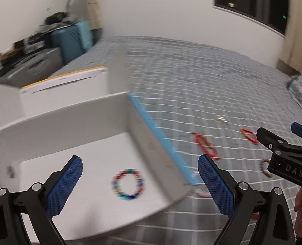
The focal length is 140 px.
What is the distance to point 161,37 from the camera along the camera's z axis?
105.6cm

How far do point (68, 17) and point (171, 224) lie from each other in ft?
4.207

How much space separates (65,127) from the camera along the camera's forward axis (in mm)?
277

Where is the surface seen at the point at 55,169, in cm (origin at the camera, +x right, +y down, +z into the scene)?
(-22.0, 11.4, 26.9)

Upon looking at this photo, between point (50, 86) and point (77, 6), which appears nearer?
point (50, 86)

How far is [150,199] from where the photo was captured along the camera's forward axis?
0.829 feet

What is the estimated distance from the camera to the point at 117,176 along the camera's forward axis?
0.285m

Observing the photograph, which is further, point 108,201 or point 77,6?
point 77,6

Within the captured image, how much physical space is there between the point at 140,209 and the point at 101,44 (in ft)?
3.728

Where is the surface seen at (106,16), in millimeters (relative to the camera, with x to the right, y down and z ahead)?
(-375, -938, 975)

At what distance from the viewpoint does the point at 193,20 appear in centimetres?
91.5

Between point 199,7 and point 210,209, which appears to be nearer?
point 210,209

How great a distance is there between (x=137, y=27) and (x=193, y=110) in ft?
3.210

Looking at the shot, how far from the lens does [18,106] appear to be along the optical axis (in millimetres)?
321

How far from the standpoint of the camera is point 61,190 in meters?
0.070

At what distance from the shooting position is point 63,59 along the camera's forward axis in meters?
0.788

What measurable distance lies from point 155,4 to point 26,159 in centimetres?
127.0
